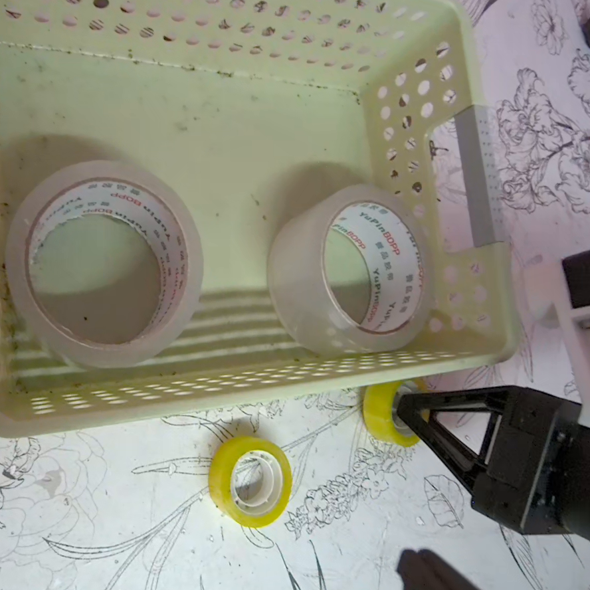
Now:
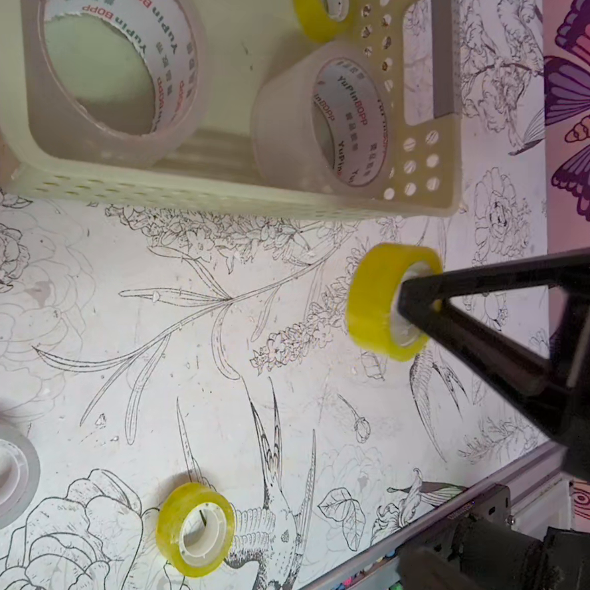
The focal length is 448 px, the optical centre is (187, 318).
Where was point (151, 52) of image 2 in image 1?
[151, 236]
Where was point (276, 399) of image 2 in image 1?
[320, 565]
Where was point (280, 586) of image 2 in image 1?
out of view
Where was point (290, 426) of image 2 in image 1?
out of view
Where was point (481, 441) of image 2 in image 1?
out of view
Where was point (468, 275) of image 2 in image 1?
moved
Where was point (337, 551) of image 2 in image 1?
out of view
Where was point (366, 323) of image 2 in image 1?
moved
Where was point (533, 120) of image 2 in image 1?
out of view
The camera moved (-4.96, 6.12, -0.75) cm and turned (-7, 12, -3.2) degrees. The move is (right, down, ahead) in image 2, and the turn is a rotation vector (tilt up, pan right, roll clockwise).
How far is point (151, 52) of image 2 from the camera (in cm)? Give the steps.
Match in image 1: (151, 236)
Lens distortion: small, but non-square pixels can throw off triangulation
Depth ≈ 25.3 cm
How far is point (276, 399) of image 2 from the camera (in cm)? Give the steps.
Match in image 1: (320, 565)
Lens distortion: small, but non-square pixels can throw off triangulation
Depth ≈ 32.5 cm
